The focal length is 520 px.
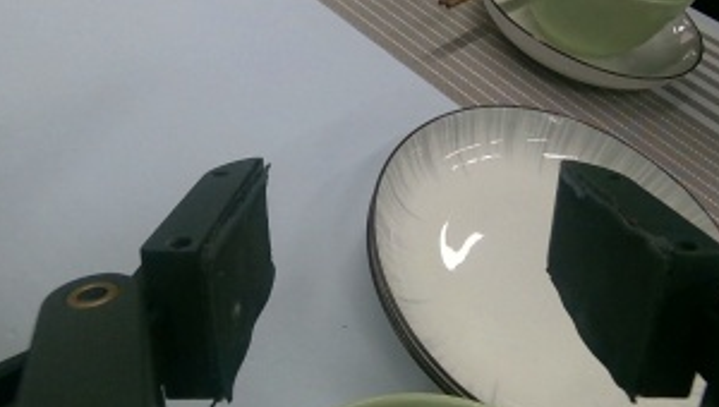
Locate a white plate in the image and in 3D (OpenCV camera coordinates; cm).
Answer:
(494, 243), at (6.9, 2.0, 26.3)

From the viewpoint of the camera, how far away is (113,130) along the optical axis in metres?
0.281

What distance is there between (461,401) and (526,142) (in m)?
0.180

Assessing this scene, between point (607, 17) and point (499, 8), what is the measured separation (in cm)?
7.3

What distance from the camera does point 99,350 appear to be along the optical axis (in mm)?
63

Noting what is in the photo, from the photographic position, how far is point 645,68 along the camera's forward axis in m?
0.384

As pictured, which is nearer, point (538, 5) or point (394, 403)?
point (394, 403)

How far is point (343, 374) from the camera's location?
220mm

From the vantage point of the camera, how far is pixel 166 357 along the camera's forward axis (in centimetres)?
7.8

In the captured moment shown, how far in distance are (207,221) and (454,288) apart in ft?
0.580

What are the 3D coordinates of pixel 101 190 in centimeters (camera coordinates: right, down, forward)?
(-12.5, -0.6, 25.7)

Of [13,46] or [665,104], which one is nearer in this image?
[13,46]

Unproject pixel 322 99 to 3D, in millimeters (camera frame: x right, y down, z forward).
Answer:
(-23, -64, 323)

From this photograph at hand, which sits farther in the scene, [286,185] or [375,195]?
[286,185]

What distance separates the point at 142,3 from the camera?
35.2 centimetres

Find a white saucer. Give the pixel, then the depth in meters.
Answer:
(665, 51), 0.393 meters

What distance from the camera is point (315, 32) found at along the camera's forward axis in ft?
1.196

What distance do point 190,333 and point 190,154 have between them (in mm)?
218

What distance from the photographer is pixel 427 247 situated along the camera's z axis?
0.249 m
